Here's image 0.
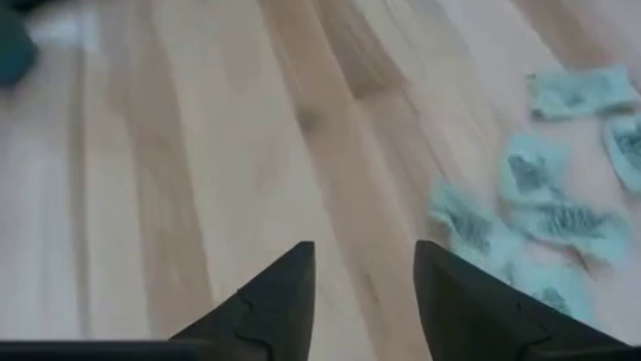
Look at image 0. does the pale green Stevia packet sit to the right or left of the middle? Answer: right
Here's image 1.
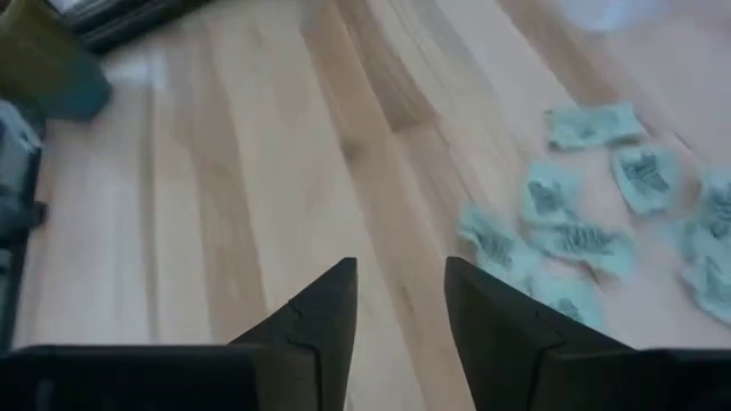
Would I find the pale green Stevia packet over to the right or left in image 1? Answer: right
